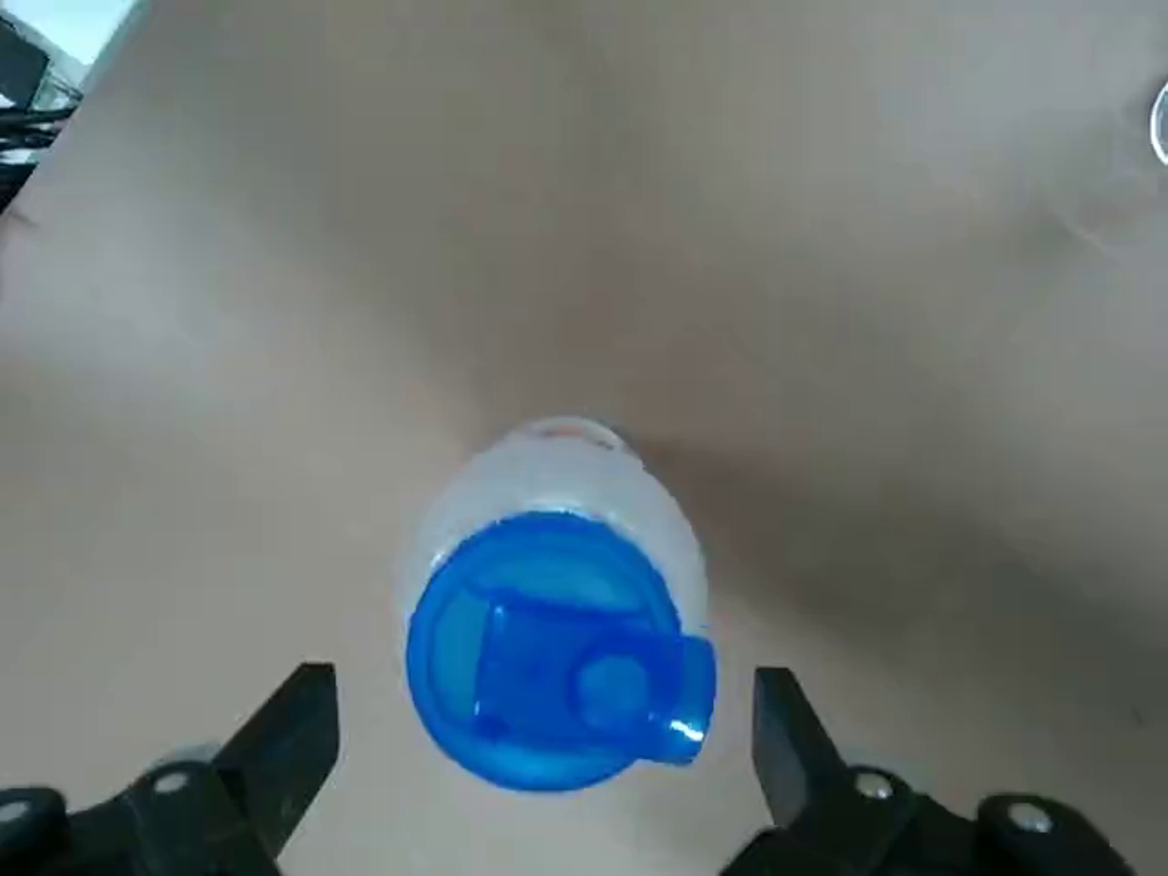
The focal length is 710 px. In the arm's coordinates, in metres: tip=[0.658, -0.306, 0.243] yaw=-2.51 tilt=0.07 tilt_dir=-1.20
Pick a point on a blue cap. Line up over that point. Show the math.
Blue cap: at (550, 648)
Spot straight below the gripper: (549, 677)
Offset right in the image ≈ 0.001 m
Offset up in the image ≈ 0.009 m
Image right, in the arm's axes = (cos(yaw), sin(yaw)) = (cos(-2.51), sin(-2.51)) = (-0.807, -0.590)
Image up, in the arm's axes = (-sin(yaw), cos(yaw)) = (0.590, -0.807)
Move = offset right × image right + offset up × image up = 0.001 × (-0.807, -0.590) + 0.009 × (0.590, -0.807) = (0.005, -0.008) m
Goal = tip + move = (0.658, -0.306) + (0.005, -0.008) = (0.663, -0.314) m
Length of the move = √(0.005² + (-0.008)²) = 0.009 m
Lined up already (within 0.02 m)? 0.009 < 0.02, so yes
